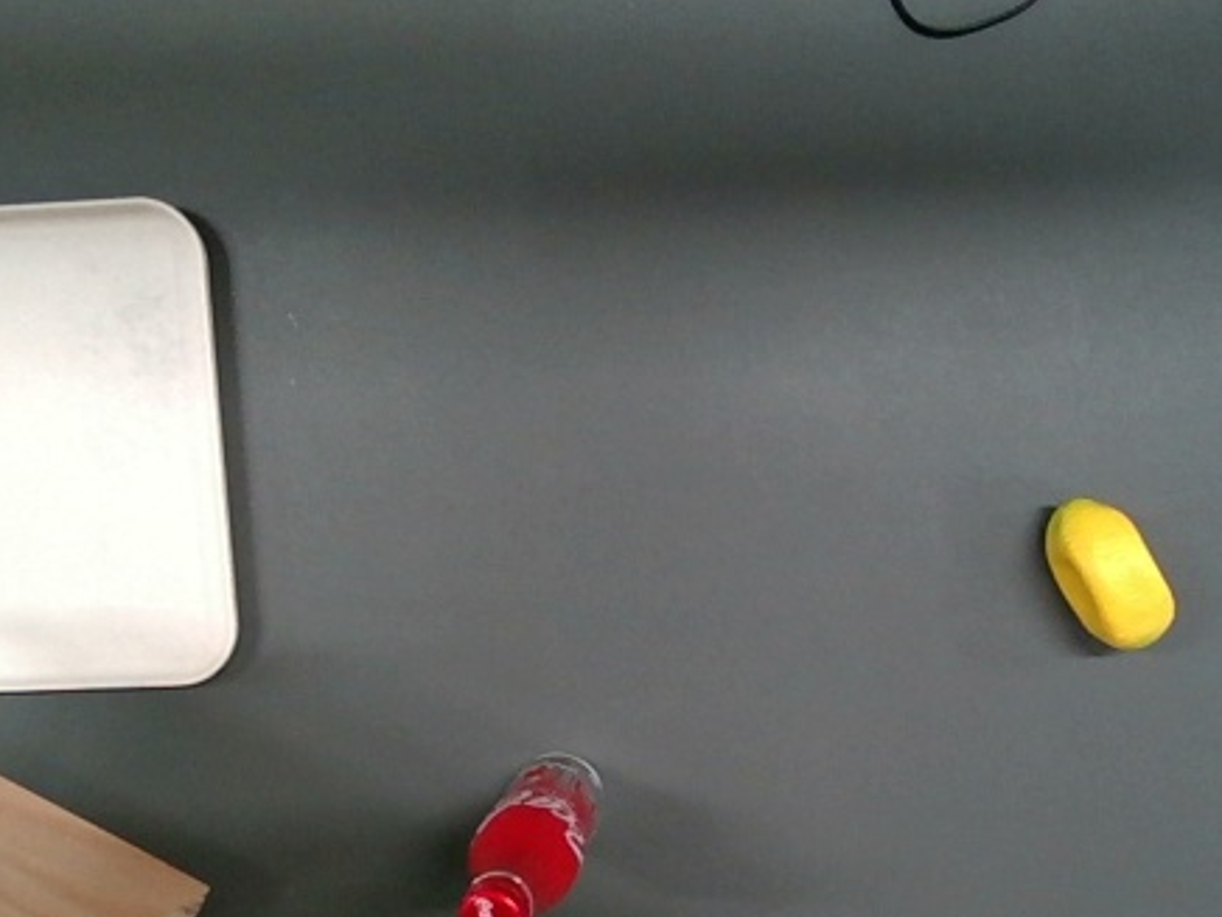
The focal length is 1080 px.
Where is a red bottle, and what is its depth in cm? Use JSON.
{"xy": [528, 853], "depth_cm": 48.4}
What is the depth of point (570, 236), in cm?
59.0
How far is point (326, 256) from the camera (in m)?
0.594
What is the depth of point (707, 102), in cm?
58.0
